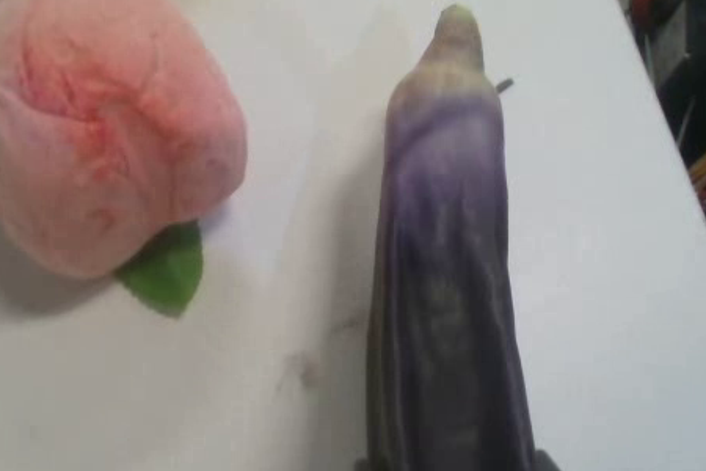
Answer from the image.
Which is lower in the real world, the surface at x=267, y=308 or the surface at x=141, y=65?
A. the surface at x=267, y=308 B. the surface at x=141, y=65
A. the surface at x=267, y=308
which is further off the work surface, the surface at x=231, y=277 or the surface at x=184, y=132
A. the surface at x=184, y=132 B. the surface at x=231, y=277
A. the surface at x=184, y=132
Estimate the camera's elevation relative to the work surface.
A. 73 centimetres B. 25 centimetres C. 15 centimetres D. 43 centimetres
B. 25 centimetres
